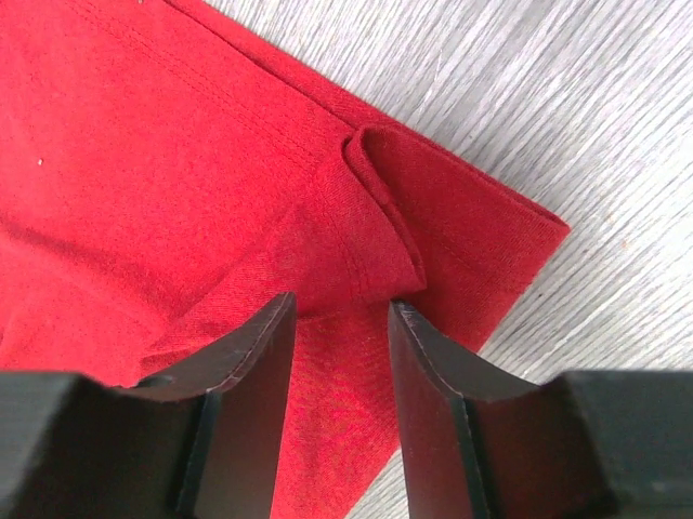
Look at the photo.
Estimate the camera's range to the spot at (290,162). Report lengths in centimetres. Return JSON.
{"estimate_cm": 16}
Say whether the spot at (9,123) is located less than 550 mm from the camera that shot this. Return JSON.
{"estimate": true}
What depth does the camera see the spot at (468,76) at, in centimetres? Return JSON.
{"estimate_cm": 13}
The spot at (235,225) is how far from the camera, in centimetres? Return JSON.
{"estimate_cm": 18}
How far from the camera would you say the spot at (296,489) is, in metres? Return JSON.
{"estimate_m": 0.19}
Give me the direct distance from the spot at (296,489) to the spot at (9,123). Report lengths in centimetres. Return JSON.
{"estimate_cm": 25}
